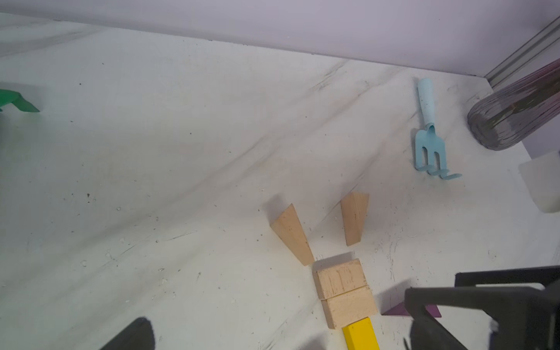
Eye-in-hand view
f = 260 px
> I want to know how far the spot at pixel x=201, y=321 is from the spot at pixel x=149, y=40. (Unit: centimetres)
~33.5cm
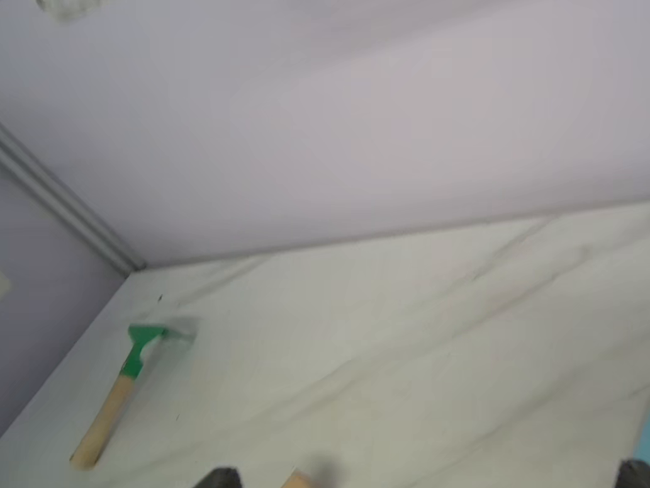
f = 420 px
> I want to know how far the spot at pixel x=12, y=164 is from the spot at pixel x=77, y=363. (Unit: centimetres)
~28.3cm
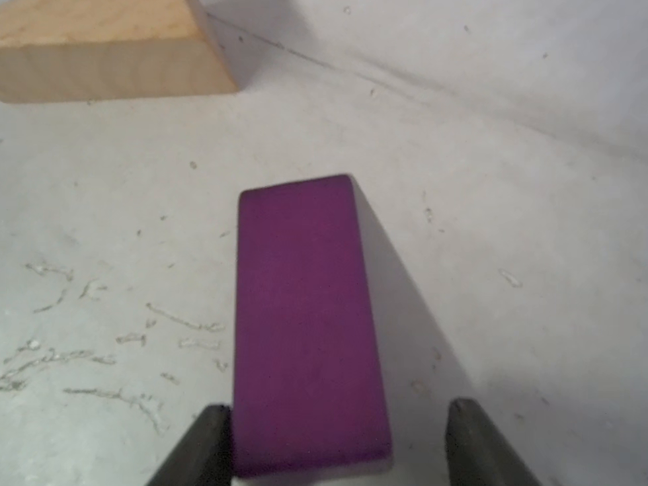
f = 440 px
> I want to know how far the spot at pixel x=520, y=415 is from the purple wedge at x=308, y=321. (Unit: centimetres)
~5.5cm
